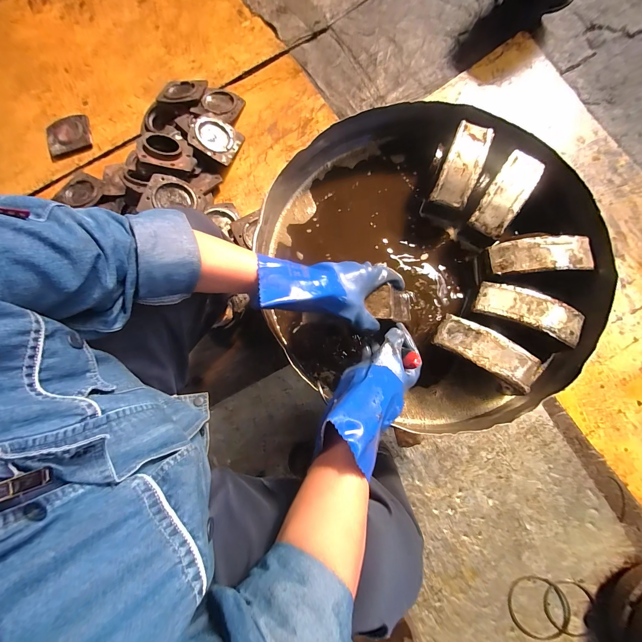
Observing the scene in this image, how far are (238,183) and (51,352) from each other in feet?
3.16

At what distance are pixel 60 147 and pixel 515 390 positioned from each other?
5.617 ft

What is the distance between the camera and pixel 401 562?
30.0 cm

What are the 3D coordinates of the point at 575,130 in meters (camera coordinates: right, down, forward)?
(0.919, -0.689, 1.015)

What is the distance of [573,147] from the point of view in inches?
39.54

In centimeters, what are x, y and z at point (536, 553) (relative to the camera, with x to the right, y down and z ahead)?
(56.9, 61.3, 74.2)

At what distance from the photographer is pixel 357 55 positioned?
119.0 cm

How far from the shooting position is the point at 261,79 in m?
1.19

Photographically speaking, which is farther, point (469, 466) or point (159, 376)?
point (469, 466)

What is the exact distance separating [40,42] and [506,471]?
9.007 ft

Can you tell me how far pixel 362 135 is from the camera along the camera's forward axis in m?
0.59

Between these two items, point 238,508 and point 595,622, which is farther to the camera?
point 595,622

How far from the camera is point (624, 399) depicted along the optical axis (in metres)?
0.83

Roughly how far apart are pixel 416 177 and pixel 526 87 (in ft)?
3.09

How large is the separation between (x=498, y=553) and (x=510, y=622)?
0.513ft

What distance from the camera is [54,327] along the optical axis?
0.797 ft

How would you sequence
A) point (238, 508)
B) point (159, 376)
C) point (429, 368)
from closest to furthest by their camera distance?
point (238, 508) < point (159, 376) < point (429, 368)

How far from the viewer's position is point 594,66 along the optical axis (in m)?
1.10

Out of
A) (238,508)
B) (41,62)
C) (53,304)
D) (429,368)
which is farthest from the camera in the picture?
(41,62)

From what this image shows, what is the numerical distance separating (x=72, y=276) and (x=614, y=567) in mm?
1259

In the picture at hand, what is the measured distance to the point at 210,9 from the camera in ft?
4.60

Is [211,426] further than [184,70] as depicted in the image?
No

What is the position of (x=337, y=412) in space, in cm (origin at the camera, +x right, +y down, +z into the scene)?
(1.7, 9.4, 28.9)
